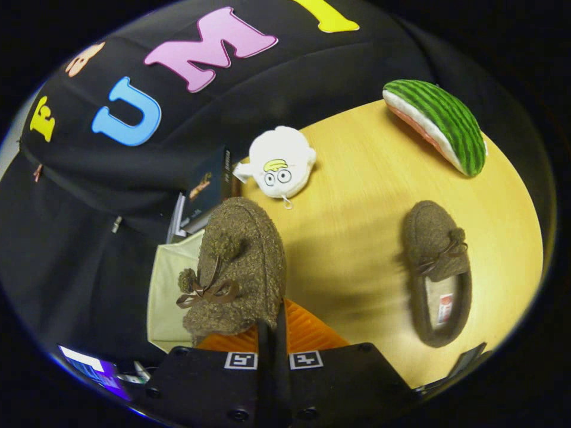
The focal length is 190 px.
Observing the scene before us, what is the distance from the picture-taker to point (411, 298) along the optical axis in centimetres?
22.7

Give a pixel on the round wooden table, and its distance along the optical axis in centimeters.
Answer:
(358, 237), 32.8 centimeters

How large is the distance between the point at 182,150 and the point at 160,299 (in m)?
0.647

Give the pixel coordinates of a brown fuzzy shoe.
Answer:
[238, 268]

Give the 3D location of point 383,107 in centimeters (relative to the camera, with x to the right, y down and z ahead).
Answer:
(28.8, -35.4, 42.7)

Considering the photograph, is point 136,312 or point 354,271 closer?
point 354,271

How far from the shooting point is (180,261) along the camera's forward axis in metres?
0.392

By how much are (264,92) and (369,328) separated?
754 mm

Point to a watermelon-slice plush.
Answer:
(438,125)

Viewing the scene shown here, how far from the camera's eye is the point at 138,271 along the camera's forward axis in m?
0.812

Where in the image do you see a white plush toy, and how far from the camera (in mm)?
(280,160), 392 mm

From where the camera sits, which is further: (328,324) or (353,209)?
(353,209)

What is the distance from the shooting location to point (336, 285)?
30.8 cm

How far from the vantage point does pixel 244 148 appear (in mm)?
719

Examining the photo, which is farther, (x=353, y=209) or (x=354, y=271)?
(x=353, y=209)

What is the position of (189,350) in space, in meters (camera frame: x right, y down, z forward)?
(-0.041, 0.069, 0.057)

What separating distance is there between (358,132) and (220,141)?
1.643 ft

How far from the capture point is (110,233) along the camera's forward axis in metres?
0.759

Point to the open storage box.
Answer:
[167,291]

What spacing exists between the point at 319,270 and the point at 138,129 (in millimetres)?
836

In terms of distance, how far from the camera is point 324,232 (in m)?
0.371

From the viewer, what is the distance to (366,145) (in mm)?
409
